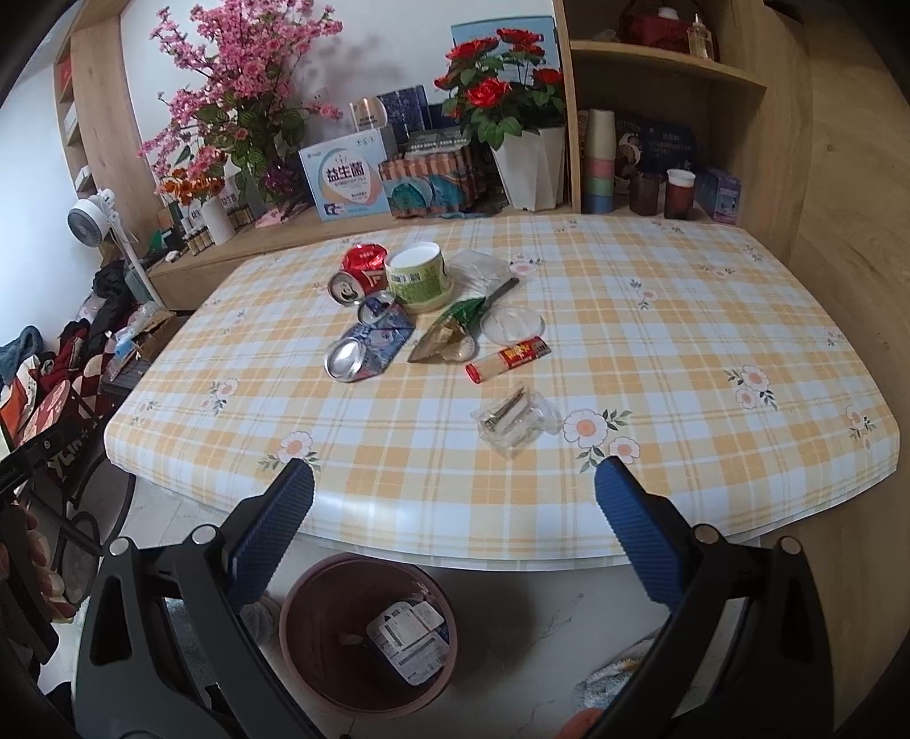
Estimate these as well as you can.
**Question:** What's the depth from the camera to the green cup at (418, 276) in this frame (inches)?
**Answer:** around 15.8 inches

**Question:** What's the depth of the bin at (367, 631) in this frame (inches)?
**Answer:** around 20.0 inches

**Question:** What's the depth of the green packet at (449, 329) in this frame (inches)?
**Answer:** around 14.0 inches

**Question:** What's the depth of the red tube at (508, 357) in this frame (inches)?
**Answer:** around 13.4 inches

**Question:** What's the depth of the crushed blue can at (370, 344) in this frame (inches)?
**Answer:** around 15.3 inches

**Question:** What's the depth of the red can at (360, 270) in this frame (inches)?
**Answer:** around 17.6 inches

